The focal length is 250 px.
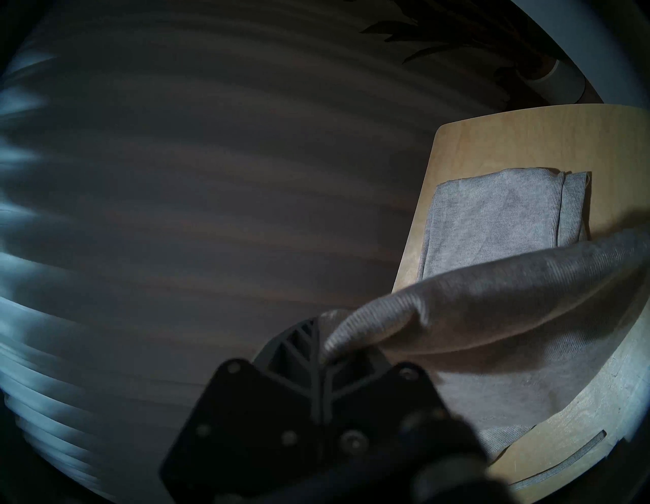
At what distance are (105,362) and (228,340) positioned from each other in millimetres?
583

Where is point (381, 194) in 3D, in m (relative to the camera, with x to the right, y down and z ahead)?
(0.239, -0.222, 0.966)

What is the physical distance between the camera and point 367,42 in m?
0.79

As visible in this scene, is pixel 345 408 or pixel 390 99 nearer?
pixel 345 408

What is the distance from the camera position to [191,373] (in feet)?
3.36

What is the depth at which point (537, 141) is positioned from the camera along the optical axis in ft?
0.80

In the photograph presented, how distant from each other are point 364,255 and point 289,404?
987 mm

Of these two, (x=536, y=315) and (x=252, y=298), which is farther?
(x=252, y=298)

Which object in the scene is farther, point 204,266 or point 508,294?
point 204,266

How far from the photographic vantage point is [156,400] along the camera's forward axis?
40.23 inches

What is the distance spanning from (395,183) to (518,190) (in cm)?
74.2

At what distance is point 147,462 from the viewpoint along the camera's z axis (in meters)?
1.12

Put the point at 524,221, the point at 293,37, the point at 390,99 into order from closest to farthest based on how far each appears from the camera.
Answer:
the point at 524,221 → the point at 293,37 → the point at 390,99

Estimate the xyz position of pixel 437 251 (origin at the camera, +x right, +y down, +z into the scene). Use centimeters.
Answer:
(17.8, 0.2, 37.2)

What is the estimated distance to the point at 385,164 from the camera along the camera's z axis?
3.056 feet

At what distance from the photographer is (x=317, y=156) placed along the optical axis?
86.3 centimetres

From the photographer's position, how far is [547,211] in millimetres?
208

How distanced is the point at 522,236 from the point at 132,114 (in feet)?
3.42

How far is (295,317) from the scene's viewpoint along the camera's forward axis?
3.446ft

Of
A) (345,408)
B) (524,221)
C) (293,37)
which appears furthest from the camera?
(293,37)

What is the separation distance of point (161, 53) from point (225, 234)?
0.65 m

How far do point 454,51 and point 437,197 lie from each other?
0.93 m

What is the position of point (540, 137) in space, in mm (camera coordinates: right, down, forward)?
(254, -132, 239)
